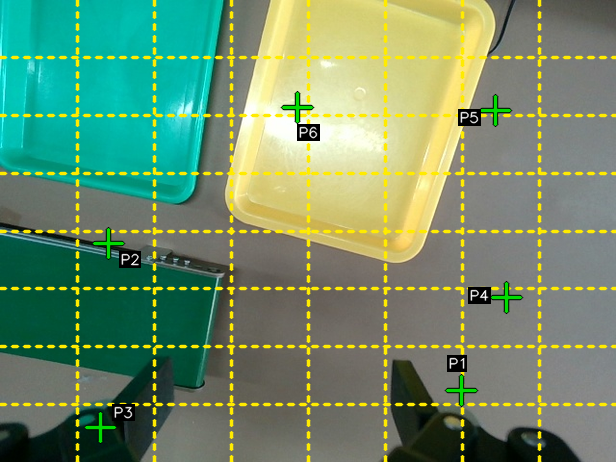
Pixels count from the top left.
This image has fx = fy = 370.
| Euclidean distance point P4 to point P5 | 26.0 cm |
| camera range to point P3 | 10.3 cm |
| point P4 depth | 52.9 cm |
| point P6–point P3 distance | 43.3 cm |
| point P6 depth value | 47.6 cm |
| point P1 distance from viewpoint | 55.5 cm |
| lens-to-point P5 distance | 48.2 cm |
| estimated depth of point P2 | 50.7 cm |
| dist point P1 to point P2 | 55.3 cm |
